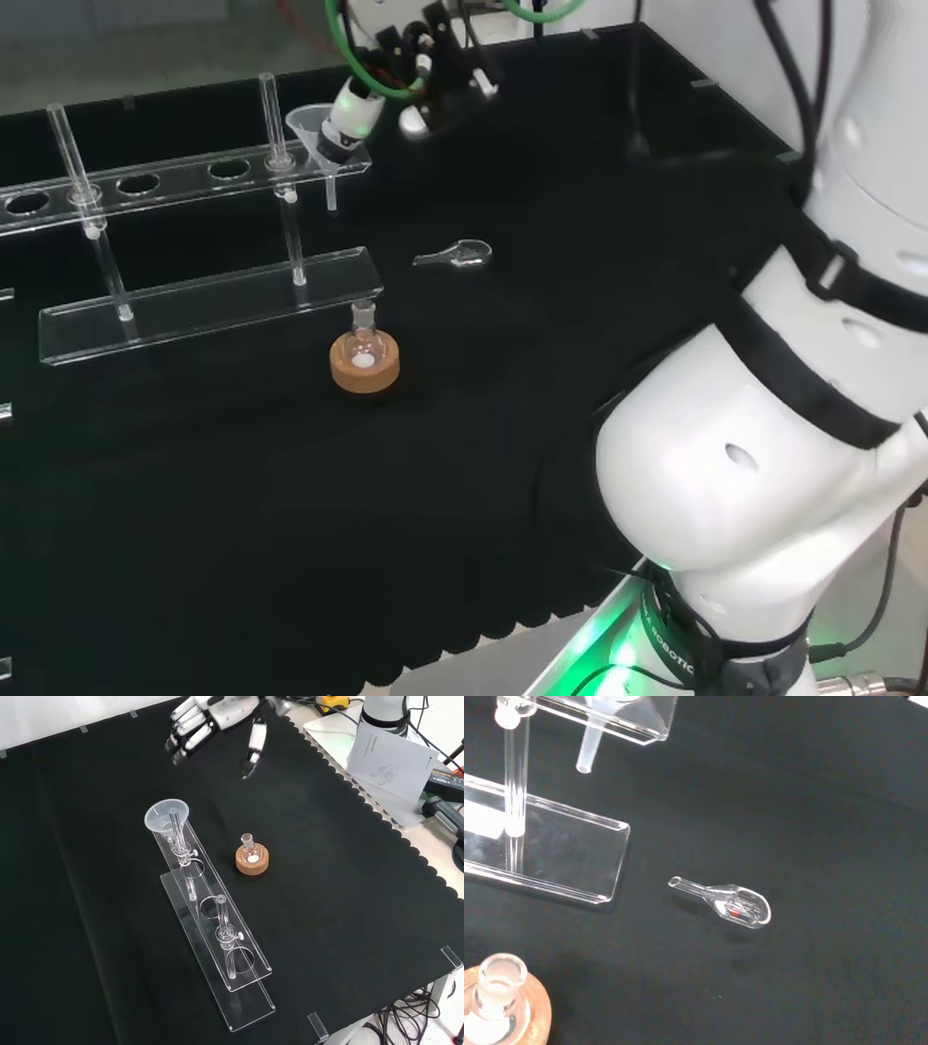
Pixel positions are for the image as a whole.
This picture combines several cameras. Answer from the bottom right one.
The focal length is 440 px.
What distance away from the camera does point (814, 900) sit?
1.648 ft

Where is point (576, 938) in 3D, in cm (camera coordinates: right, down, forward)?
(-10.4, 5.8, 38.1)

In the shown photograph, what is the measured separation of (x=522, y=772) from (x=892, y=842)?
1.586 feet

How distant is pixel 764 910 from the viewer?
450mm

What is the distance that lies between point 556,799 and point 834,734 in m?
0.47

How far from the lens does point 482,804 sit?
1.373 ft

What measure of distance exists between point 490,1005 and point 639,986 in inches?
5.28

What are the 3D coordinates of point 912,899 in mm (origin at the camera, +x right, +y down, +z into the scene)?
(269, 35, 562)

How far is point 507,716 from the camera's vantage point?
0.923 feet

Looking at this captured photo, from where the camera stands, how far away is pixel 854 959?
0.48 metres

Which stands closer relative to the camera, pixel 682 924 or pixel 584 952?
pixel 584 952

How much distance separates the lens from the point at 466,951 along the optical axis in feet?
1.13

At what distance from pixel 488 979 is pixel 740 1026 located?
22.0 cm

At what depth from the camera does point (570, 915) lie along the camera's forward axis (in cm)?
39.0

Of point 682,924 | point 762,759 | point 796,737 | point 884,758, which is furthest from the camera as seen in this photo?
point 884,758

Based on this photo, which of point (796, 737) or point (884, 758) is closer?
point (796, 737)

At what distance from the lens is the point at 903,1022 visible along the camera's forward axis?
0.45 meters
